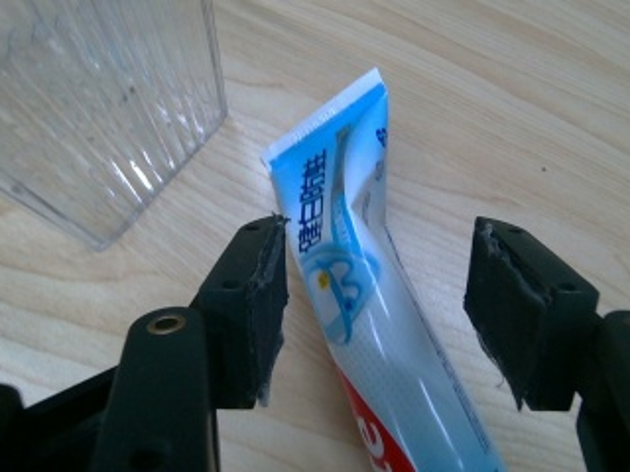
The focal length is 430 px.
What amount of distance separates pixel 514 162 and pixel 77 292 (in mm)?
180

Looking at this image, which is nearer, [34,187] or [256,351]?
[256,351]

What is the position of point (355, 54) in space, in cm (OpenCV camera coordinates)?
(1.9, -8.5, 19.9)

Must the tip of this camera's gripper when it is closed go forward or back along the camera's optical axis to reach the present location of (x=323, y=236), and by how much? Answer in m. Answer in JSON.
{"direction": "forward", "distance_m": 0.018}

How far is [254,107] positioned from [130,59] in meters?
0.073

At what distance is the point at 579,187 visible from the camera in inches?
6.97

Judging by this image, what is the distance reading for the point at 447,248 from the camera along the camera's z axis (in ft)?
0.541

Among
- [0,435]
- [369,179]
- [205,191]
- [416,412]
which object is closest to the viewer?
[0,435]

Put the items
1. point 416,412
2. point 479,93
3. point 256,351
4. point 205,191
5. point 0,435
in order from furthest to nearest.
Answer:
point 479,93 > point 205,191 > point 416,412 > point 256,351 > point 0,435

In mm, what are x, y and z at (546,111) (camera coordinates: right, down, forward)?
(108, -58, 191)

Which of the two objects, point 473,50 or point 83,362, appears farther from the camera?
point 473,50

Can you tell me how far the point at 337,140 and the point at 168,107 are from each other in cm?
5.7

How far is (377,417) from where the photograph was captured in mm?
111

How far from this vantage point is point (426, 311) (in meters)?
0.156

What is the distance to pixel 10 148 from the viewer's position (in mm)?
103

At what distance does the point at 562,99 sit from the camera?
0.637 ft

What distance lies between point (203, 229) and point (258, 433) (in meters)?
0.075

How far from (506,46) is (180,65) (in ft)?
0.521

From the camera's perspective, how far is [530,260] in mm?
79

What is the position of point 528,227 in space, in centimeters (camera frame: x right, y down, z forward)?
(8.7, -0.4, 16.9)

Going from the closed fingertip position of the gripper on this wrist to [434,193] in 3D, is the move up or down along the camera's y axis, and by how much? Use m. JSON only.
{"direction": "up", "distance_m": 0.024}

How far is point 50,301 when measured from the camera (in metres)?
0.154

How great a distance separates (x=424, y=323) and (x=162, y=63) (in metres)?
0.108

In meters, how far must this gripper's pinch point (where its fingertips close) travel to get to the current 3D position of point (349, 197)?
0.024

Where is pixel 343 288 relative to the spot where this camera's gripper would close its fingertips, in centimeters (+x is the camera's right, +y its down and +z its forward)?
(-0.8, 0.8, 0.9)

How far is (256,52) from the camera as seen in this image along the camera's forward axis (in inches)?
7.78
